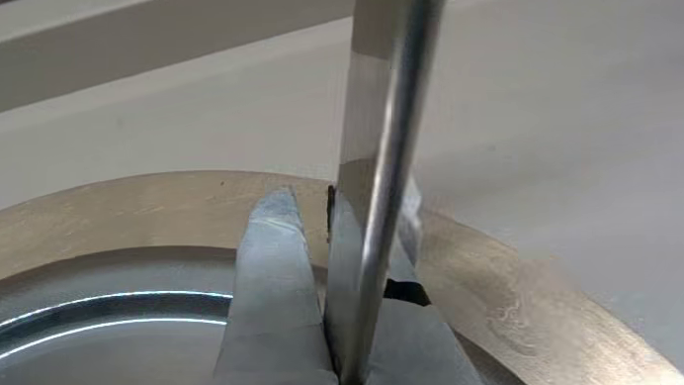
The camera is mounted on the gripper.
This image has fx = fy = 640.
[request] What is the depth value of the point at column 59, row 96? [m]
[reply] 0.188 m
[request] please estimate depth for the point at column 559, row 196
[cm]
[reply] 17.2 cm
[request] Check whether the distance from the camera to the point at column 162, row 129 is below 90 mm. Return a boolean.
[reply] False
